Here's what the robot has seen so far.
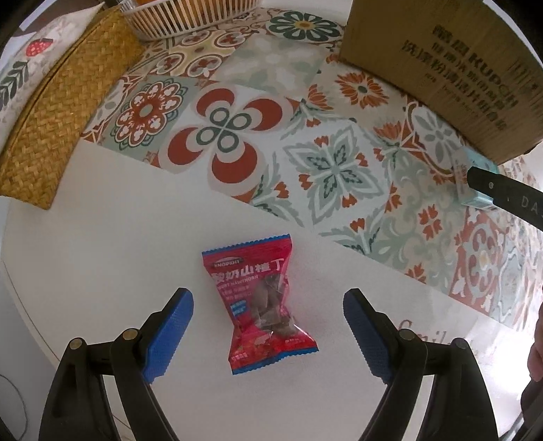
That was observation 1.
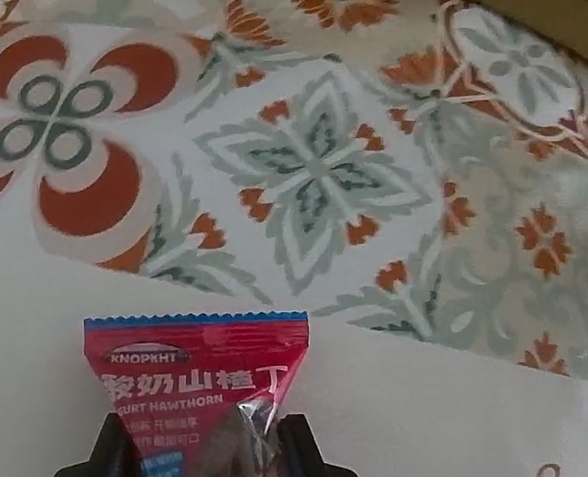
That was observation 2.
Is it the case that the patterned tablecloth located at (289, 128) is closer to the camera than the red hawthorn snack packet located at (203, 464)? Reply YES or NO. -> NO
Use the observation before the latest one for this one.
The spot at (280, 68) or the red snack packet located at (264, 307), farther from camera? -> the spot at (280, 68)
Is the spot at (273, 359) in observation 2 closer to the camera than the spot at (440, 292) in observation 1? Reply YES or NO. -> YES
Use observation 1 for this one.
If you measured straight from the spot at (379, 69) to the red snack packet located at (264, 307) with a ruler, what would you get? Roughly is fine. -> roughly 23 centimetres
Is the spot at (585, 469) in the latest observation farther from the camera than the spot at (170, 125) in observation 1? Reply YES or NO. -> NO
